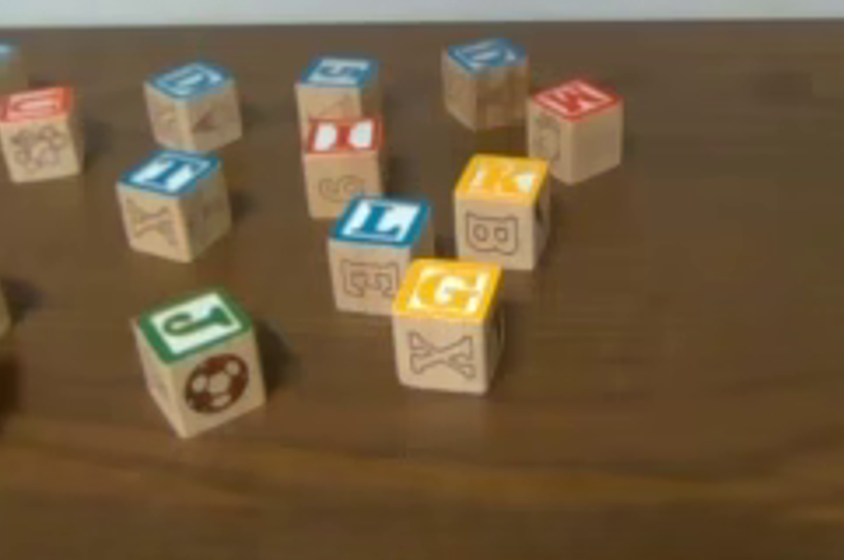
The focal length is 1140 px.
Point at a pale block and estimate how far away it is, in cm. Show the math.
Location: (190, 334)
Opposite edges: (181, 304), (225, 422)
Size in the image = sqrt((225 - 181)**2 + (422 - 304)**2) = 126 px
Real size ~ 3.9 cm
Depth = focal length * real size / size in the image = 1140 * 3.9 / 126 = 35.3 cm
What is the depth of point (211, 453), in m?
0.345
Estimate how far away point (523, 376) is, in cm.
36.9
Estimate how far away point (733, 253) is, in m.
0.422
